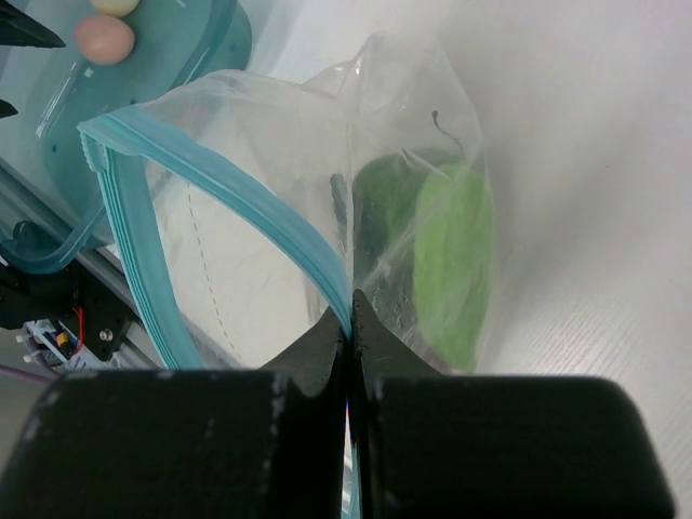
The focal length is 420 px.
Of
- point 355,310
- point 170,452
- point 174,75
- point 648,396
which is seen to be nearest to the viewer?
point 170,452

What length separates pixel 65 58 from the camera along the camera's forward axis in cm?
49.8

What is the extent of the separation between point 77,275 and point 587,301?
0.525m

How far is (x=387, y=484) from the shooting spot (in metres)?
0.033

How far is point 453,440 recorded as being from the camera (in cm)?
3.5

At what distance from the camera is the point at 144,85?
46.2 cm

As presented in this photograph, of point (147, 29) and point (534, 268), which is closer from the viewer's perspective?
point (534, 268)

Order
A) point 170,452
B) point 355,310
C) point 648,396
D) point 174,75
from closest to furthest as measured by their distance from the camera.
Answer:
1. point 170,452
2. point 355,310
3. point 648,396
4. point 174,75

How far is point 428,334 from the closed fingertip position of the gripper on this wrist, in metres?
0.181

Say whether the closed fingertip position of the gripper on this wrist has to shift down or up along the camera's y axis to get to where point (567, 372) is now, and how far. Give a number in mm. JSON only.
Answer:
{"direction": "down", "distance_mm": 74}

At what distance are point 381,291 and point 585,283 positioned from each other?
0.160 m

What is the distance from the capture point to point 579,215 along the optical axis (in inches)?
13.26

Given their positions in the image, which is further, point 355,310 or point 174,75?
point 174,75

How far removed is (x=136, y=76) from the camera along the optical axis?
464 mm

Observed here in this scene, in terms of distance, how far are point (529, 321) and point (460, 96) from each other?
19.1cm

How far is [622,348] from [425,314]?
151 mm

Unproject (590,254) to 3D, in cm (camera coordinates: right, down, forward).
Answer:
(17.5, 0.0, 33.3)

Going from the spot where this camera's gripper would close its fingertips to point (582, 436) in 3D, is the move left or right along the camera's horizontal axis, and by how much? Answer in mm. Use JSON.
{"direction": "right", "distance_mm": 19}

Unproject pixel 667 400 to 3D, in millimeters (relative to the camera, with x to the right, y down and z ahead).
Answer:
(220, 106, 314)

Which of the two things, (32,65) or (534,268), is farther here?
(32,65)

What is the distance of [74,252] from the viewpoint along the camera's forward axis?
444 millimetres

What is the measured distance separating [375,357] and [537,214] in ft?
0.971

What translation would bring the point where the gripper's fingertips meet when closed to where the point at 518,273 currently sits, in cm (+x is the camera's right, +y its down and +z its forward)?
(12.7, -0.3, 20.0)

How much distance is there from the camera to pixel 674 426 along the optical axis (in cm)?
31.2

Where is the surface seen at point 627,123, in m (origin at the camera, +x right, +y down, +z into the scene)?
(0.200, -0.099, 0.329)

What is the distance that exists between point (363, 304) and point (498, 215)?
0.840 feet

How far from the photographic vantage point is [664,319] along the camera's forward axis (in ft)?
1.037
